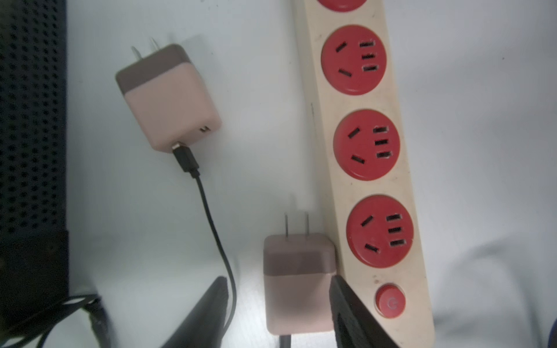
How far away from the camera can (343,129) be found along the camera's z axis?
10.9 centimetres

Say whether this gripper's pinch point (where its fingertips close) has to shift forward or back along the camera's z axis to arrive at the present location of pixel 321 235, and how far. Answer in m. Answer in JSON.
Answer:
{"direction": "forward", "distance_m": 0.035}

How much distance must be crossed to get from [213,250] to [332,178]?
90 mm

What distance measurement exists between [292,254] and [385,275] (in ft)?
0.173

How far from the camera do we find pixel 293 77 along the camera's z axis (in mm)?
138

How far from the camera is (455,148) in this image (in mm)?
142

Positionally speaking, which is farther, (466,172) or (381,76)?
(466,172)

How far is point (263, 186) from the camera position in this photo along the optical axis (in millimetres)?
135

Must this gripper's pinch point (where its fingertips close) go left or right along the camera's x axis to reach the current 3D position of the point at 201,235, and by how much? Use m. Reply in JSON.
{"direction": "left", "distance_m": 0.052}

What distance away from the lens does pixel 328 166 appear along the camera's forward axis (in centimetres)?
11.3

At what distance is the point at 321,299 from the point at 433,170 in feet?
0.378

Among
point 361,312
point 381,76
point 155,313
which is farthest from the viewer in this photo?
point 155,313

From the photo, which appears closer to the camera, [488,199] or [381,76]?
[381,76]

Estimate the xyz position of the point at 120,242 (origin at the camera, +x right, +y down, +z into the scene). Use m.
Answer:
(-0.105, 0.043, 0.129)

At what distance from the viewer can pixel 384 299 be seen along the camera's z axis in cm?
10.7

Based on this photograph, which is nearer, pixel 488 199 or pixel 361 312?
pixel 361 312

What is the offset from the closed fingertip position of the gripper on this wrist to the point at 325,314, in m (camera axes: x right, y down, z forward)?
(0.027, 0.025, 0.015)

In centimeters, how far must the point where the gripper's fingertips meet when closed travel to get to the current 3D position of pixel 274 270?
1.4

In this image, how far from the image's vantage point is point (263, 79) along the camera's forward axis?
0.449ft

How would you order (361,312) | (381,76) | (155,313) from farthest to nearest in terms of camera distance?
(155,313)
(381,76)
(361,312)

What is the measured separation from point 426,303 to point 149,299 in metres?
0.170

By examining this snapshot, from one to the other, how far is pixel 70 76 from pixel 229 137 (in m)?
0.113

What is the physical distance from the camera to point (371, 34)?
4.29 inches

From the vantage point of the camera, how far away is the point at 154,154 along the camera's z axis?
0.433ft

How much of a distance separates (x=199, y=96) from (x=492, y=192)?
210 millimetres

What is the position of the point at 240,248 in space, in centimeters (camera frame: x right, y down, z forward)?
(-2.5, 4.8, 13.3)

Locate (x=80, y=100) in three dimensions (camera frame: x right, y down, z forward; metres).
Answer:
(-0.133, -0.046, 0.131)
